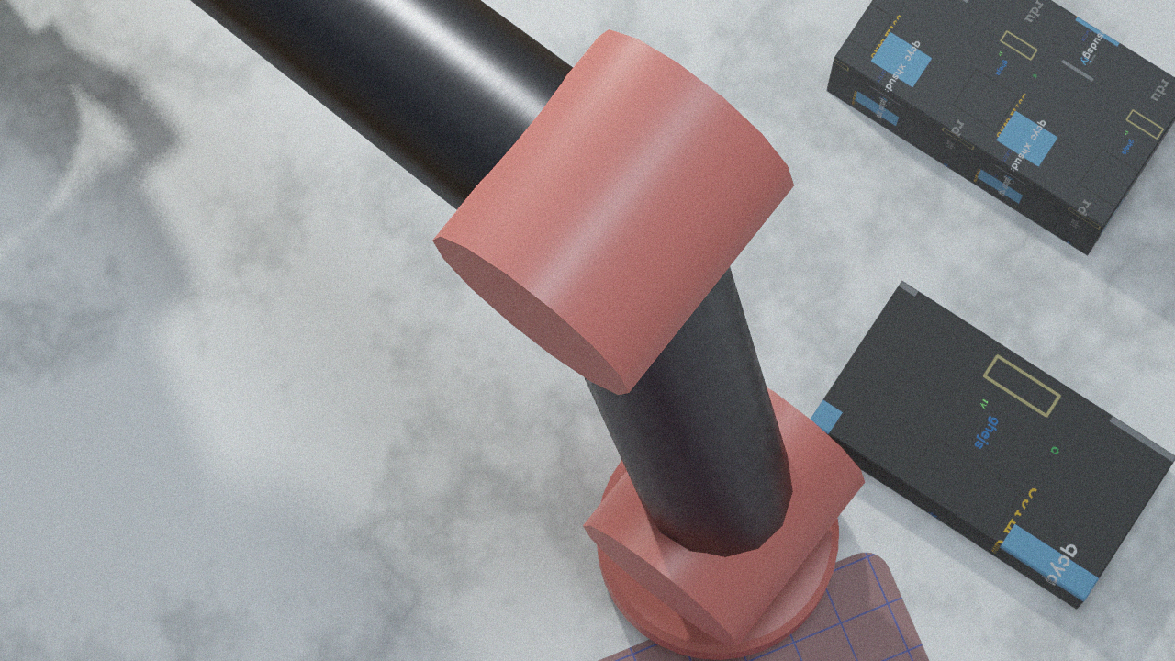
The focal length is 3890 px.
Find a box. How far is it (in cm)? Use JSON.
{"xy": [991, 444], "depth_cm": 200.7}
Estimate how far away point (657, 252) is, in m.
1.449
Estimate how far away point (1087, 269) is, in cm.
206.3
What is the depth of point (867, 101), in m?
2.052
